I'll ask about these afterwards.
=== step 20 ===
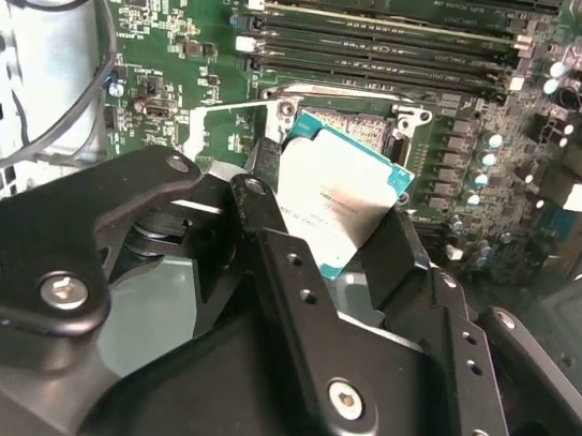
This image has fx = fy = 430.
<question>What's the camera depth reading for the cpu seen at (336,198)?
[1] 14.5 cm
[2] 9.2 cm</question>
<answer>1</answer>
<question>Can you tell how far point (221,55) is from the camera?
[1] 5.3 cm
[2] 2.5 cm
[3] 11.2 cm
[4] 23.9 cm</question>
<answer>4</answer>
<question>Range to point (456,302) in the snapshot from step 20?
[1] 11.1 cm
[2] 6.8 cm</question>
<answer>1</answer>
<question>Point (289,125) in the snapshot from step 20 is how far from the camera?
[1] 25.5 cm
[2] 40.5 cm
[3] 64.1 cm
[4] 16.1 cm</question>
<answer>1</answer>
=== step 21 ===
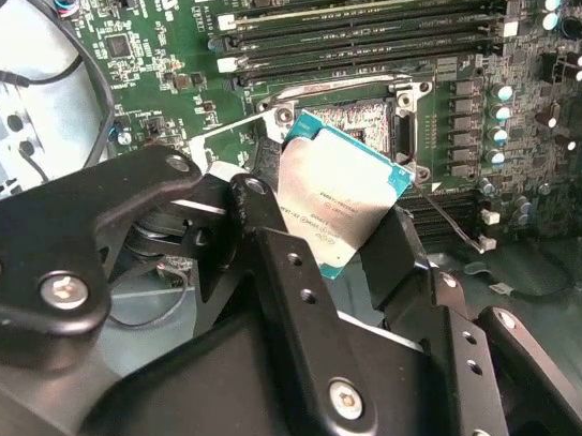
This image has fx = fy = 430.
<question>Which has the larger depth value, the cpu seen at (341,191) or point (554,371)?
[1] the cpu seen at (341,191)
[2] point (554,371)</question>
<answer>1</answer>
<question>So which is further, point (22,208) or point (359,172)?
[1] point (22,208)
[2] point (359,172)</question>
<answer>2</answer>
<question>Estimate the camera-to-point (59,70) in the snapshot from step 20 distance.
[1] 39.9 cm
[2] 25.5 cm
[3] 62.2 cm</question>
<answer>2</answer>
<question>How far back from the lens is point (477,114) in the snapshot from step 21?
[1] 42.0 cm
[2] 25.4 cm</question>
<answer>2</answer>
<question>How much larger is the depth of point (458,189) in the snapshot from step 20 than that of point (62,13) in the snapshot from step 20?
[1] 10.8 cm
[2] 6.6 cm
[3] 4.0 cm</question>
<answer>3</answer>
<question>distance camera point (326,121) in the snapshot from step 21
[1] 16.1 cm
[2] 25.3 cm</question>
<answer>2</answer>
